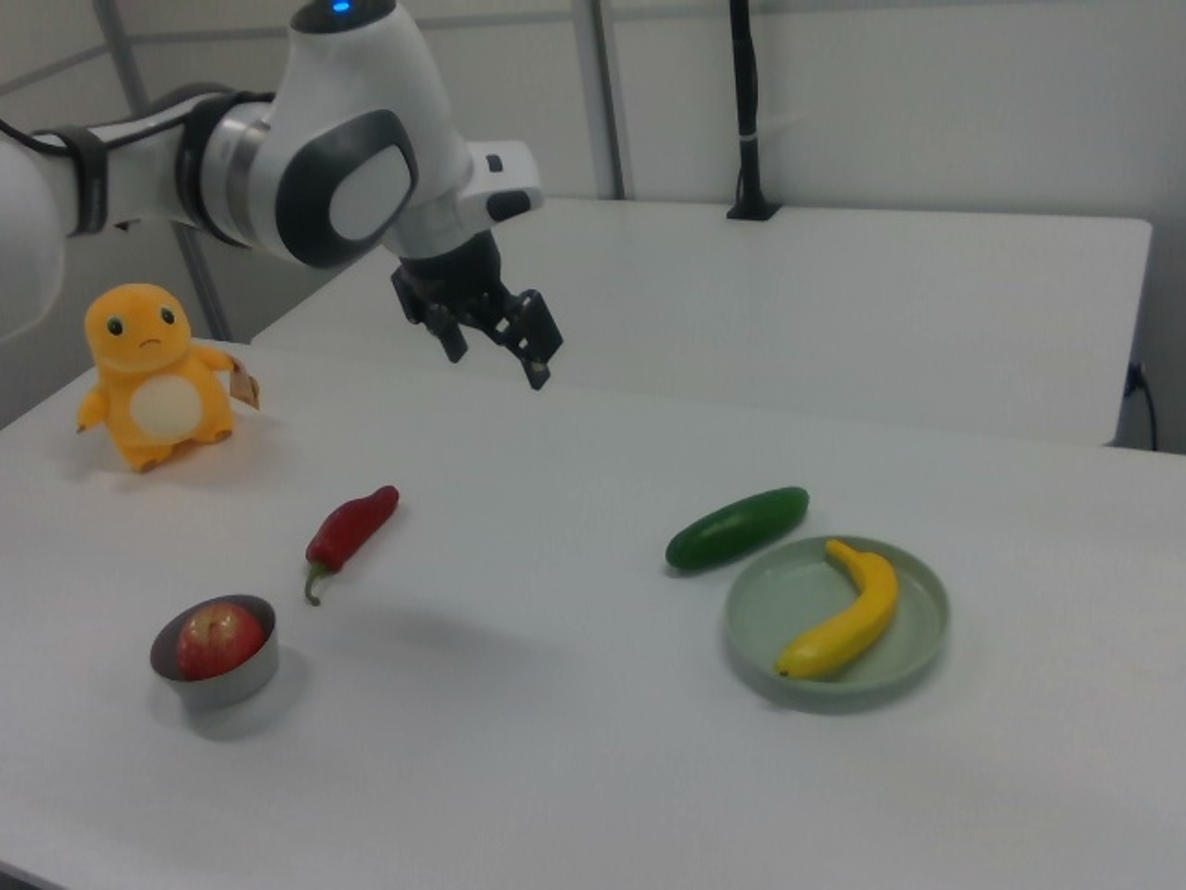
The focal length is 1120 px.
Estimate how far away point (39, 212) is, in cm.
56.0
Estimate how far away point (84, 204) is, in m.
0.695
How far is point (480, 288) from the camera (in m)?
0.875
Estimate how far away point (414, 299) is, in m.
0.958
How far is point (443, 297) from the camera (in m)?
0.872
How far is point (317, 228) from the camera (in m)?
0.709
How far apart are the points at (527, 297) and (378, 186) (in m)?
0.185
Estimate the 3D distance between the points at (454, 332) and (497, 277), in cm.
12.1
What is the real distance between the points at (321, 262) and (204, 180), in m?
0.091
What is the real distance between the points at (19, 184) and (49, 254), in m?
0.036
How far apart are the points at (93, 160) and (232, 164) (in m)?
0.082
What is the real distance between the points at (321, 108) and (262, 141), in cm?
4.3
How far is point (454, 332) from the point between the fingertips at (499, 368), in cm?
5.1
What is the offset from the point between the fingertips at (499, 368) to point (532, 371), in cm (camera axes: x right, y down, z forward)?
3.2, 0.6, -4.3
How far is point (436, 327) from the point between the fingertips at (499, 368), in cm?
6.6
